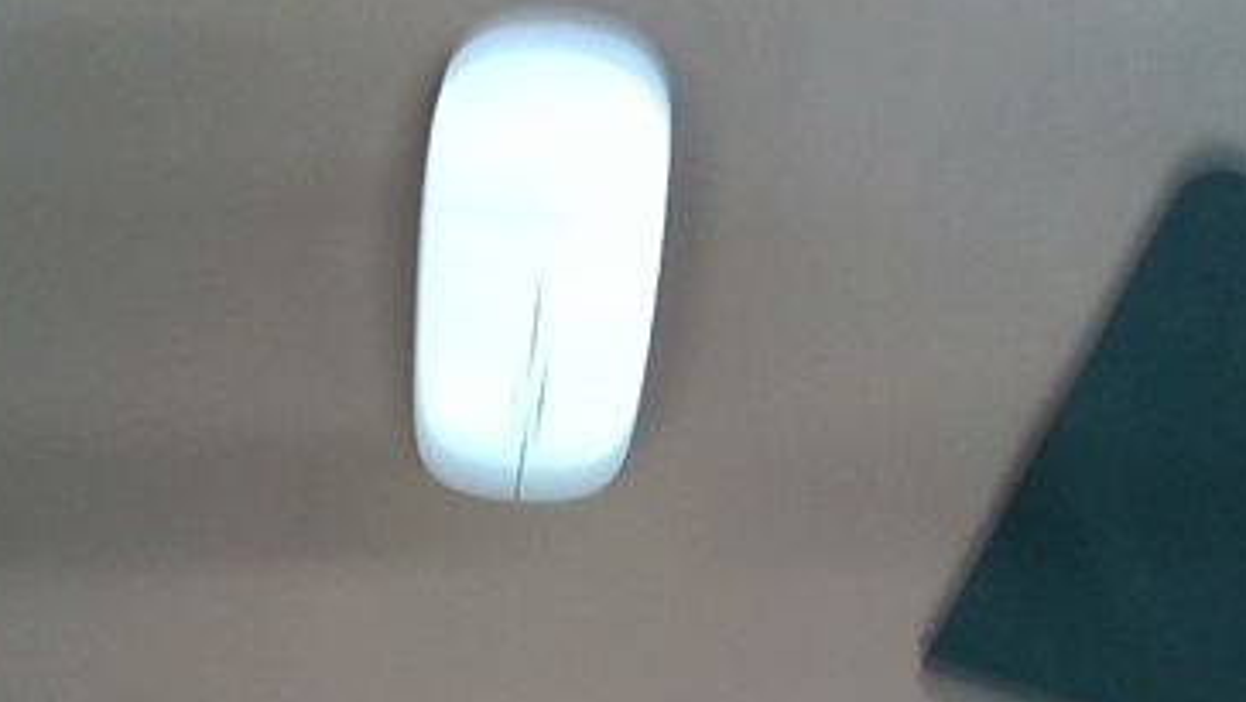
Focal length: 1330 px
Q: Could you tell me whether the mouse at (x=542, y=224) would fit into a gap 36 mm wide?
[A] Yes [B] No
A: B
Q: From the image, estimate how long the mouse at (x=542, y=224) really is.
[A] 282 mm [B] 125 mm [C] 188 mm [D] 423 mm
A: B
